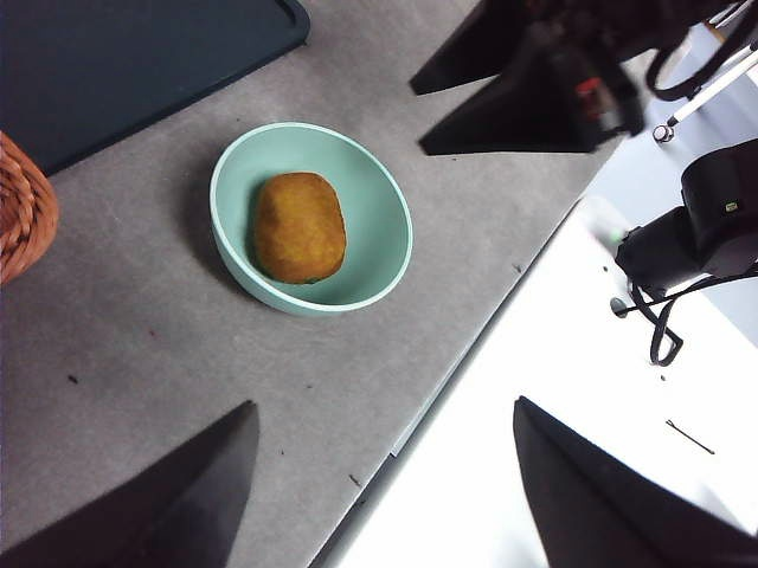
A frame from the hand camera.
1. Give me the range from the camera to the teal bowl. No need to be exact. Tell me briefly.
35 centimetres.
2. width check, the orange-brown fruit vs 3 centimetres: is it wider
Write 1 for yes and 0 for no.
1
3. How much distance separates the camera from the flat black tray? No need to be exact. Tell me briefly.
34 centimetres or so.
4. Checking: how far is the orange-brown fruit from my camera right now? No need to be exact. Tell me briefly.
Depth: 31 centimetres.
